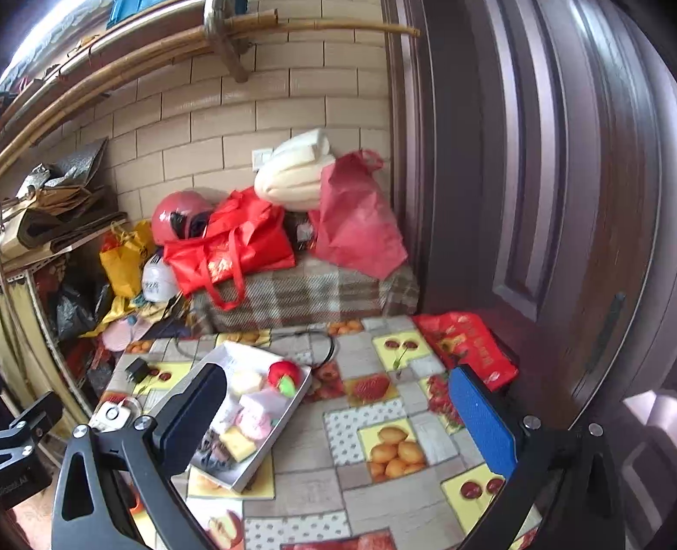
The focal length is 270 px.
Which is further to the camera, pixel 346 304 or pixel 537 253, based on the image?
pixel 346 304

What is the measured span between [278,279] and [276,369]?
0.331 meters

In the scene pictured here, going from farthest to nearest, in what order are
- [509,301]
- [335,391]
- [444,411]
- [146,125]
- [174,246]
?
[146,125] → [174,246] → [509,301] → [335,391] → [444,411]

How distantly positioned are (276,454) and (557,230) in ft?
2.481

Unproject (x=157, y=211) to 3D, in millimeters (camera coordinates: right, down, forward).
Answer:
(-634, -233, 764)

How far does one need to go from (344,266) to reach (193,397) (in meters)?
0.721

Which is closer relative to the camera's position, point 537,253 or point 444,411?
point 444,411

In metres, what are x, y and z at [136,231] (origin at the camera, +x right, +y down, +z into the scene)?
(-0.793, -0.181, 0.822)

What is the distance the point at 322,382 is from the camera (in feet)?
1.790

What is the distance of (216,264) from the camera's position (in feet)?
2.362

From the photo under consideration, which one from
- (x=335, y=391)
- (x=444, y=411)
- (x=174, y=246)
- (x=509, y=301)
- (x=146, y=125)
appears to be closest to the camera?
(x=444, y=411)

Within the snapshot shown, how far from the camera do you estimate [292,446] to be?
0.399 m

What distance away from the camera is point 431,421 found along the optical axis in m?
0.429

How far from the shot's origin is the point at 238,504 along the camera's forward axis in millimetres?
280

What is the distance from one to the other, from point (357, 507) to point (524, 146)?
86.1 centimetres

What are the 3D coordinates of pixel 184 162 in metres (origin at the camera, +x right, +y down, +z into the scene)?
(-0.618, -0.462, 0.882)

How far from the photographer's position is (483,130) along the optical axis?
65.1 centimetres

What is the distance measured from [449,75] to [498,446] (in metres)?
0.882

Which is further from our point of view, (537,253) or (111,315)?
(111,315)

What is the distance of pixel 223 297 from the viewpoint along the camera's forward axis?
76.1 cm

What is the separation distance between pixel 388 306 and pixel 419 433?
443 millimetres

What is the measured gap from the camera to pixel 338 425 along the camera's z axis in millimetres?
442

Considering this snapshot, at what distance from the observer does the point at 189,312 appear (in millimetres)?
833
